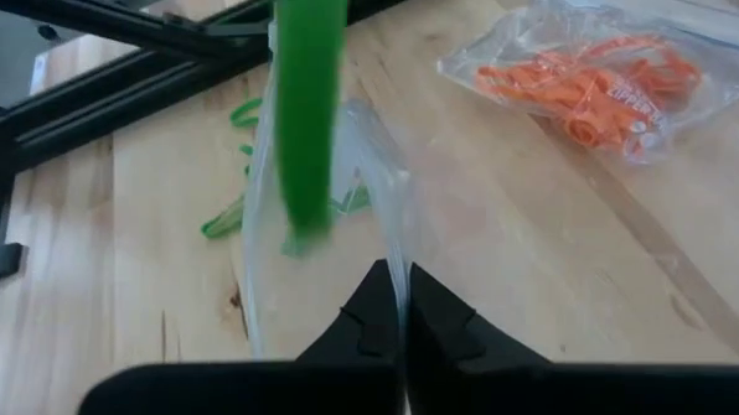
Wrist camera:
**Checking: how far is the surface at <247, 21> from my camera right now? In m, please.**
approximately 0.370 m

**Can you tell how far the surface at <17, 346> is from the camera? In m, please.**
approximately 0.268 m

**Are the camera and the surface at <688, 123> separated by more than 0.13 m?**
yes

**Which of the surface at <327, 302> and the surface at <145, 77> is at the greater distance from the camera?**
the surface at <145, 77>

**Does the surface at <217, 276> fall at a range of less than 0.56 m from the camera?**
yes

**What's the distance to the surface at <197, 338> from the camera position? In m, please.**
approximately 0.243 m

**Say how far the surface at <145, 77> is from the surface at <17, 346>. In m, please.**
approximately 0.239 m

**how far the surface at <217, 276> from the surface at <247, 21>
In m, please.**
approximately 0.243 m

